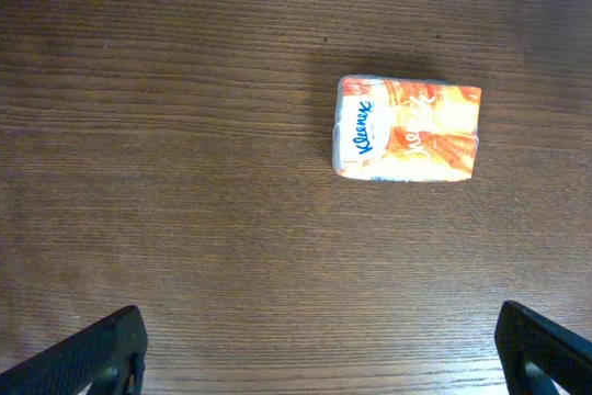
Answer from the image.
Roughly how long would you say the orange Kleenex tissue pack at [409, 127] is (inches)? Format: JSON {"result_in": 3.0}
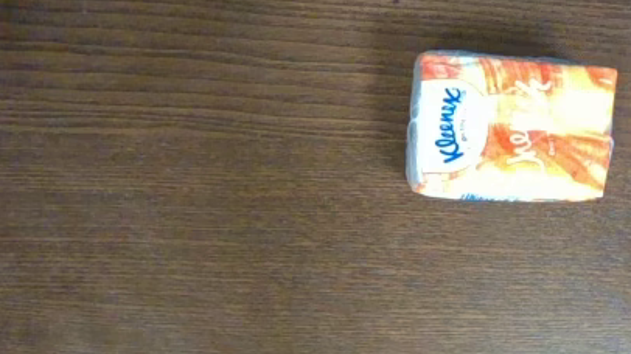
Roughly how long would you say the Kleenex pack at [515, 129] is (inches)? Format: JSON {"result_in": 3.0}
